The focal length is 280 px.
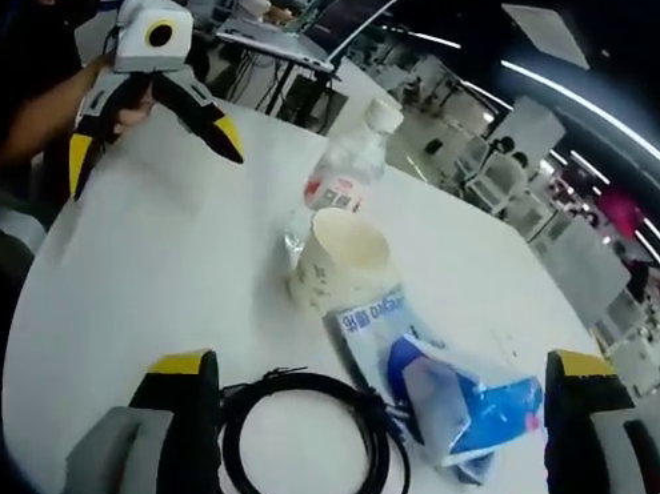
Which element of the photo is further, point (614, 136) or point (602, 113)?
point (614, 136)

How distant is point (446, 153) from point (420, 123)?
0.748 m

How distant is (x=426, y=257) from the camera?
0.441m

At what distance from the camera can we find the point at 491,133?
157.42 inches

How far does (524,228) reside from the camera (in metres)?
2.987

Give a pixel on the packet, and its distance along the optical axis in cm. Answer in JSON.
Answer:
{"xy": [455, 401], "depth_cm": 17.5}

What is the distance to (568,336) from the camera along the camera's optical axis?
50.4 cm

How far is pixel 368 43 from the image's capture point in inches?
171.39

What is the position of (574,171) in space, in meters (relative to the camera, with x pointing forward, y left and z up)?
(2.504, -3.037, 0.939)

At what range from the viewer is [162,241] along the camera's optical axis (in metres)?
0.236

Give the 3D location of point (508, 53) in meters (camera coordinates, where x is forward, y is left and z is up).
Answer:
(3.197, -2.834, 3.238)

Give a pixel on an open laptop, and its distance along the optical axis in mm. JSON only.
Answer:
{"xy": [331, 23], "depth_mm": 557}

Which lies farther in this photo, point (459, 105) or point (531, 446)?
point (459, 105)

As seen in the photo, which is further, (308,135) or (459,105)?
(459,105)

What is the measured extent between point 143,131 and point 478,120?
5091 millimetres

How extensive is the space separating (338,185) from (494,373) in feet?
0.705

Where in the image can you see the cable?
[308, 454]

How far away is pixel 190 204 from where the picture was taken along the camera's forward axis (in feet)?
0.933

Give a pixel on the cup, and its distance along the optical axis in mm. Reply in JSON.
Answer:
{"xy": [339, 260], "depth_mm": 209}

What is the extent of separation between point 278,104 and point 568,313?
5.908 feet

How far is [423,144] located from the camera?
4.396m
